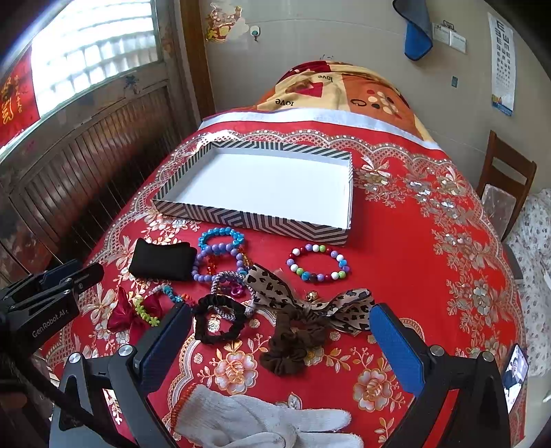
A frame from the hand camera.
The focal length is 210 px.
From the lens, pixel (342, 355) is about 7.7 inches away.
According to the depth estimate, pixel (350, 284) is 9.8 inches from the camera.
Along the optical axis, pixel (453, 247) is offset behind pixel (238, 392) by 3.7 inches.
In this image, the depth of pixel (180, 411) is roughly 5.7 inches.
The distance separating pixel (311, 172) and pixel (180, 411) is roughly 17.0 inches.
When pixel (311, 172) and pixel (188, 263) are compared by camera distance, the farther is pixel (311, 172).
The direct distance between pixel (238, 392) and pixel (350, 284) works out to 7.1 inches.
